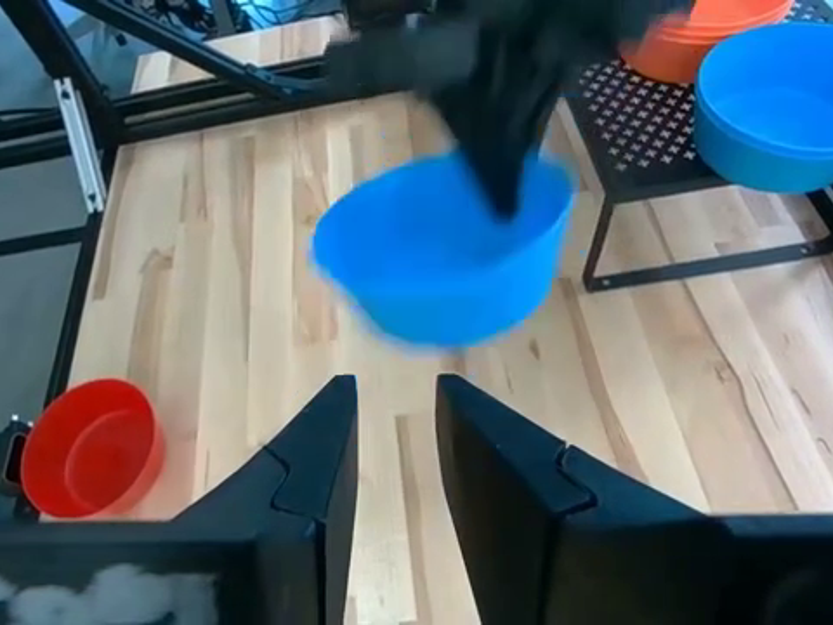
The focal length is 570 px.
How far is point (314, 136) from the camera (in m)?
0.676
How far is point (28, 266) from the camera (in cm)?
182.3
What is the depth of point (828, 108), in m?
0.379
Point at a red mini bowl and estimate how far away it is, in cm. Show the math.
Location: (92, 453)
Opposite edges: (25, 448), (163, 448)
Size in pixels = 163 − 25 = 138 px
True size ≈ 11.9 cm
Depth = focal length × true size / size in pixels = 570 × 11.9 / 138 = 49.2 cm
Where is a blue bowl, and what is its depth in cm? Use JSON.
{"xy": [802, 113], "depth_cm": 38.4}
